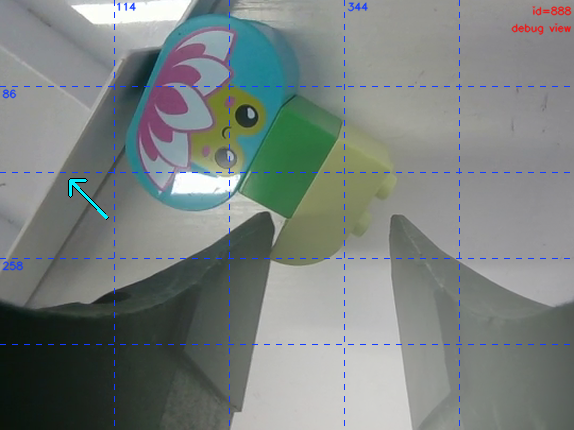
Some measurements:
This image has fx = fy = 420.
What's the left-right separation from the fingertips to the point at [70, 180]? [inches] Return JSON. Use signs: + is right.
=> {"right_in": -3.3}
